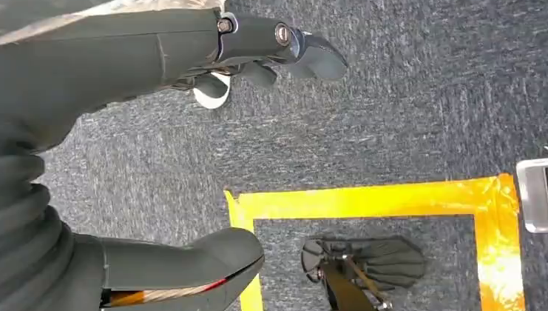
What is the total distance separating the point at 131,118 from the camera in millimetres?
866

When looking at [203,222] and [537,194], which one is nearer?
[537,194]

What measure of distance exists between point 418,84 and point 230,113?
398 millimetres

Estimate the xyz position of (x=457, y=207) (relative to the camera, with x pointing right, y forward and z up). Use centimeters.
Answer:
(32.0, 56.1, -9.1)

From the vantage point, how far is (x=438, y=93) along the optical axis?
558 mm

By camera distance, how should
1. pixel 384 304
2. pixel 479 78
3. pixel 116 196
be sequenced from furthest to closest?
pixel 116 196
pixel 479 78
pixel 384 304

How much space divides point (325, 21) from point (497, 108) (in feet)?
1.118

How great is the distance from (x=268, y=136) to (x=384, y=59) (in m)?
0.279

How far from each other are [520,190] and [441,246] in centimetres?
15.4

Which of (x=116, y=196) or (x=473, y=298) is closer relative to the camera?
(x=473, y=298)

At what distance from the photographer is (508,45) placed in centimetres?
51.4

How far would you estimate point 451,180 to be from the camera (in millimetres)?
562

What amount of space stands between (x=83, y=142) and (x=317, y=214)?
0.755 m

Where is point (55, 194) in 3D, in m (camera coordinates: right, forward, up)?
(-0.735, 1.032, -0.130)

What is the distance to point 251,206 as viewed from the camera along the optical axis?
73.2 centimetres

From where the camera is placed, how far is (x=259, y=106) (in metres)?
0.703

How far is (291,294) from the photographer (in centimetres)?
70.8

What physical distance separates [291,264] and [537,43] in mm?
595

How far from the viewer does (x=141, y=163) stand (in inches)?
33.94

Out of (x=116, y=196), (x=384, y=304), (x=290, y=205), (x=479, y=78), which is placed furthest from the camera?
(x=116, y=196)

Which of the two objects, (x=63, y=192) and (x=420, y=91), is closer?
(x=420, y=91)

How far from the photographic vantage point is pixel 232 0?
698 mm

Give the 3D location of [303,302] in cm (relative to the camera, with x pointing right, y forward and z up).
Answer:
(6.4, 69.8, -32.1)
